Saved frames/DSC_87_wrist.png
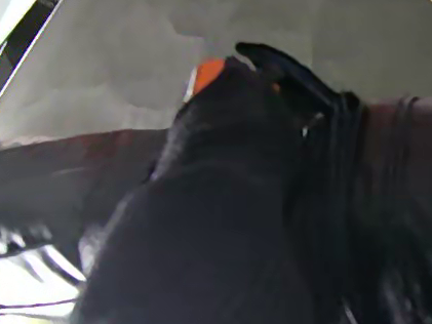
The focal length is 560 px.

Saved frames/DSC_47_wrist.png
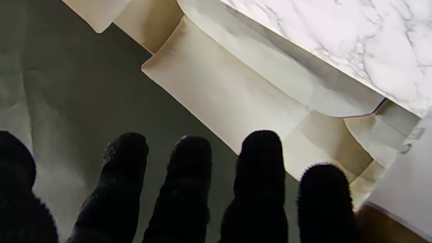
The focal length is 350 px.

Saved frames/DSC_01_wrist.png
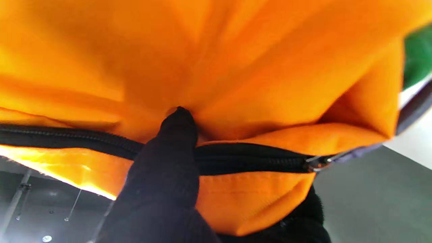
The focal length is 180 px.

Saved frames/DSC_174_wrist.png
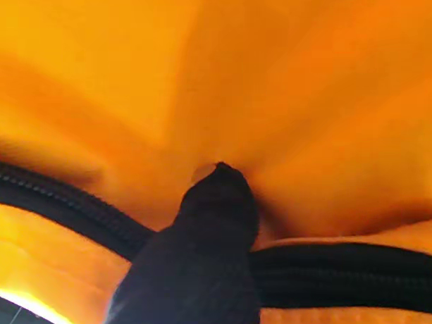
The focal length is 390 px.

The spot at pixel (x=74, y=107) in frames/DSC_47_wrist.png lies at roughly 676 mm from the camera.
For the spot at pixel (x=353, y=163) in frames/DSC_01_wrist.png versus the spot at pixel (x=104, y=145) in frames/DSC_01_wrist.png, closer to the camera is the spot at pixel (x=104, y=145) in frames/DSC_01_wrist.png.
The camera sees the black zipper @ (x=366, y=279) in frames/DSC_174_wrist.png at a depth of 84 mm.
